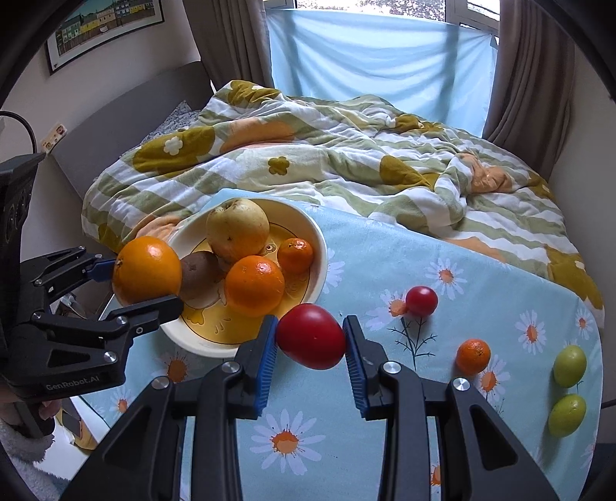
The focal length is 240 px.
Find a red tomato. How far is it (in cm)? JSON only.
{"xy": [308, 334], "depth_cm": 10.3}
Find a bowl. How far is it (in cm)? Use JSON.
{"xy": [212, 331], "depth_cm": 22.2}
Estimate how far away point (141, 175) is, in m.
0.664
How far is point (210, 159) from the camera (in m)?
0.740
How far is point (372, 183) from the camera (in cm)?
62.4
